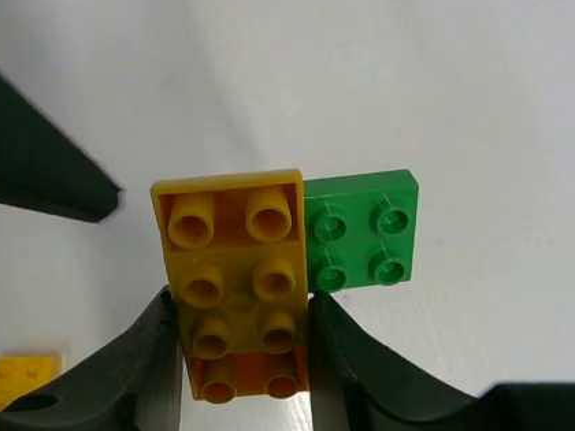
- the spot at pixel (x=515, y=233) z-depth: 33.8 cm
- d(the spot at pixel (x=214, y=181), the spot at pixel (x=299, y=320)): 4.1 cm
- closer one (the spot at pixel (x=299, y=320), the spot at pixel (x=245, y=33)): the spot at pixel (x=299, y=320)
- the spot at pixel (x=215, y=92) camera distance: 34.2 cm
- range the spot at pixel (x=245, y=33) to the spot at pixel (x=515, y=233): 21.2 cm
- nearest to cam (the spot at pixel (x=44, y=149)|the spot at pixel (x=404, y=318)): the spot at pixel (x=44, y=149)
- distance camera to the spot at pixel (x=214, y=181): 11.4 cm
